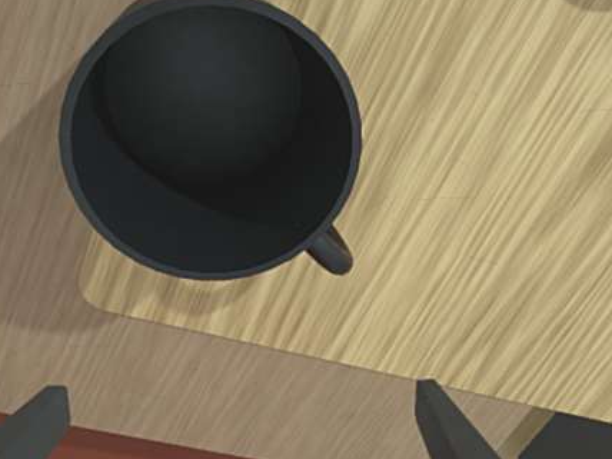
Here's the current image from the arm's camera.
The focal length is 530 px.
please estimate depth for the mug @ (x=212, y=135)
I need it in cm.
22.7 cm
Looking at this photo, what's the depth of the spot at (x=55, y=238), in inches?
9.5 in
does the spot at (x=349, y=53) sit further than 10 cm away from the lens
Yes
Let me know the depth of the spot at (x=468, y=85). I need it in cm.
24.6 cm
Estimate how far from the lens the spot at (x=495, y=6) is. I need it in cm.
23.2 cm
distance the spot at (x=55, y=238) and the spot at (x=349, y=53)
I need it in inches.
6.2 in
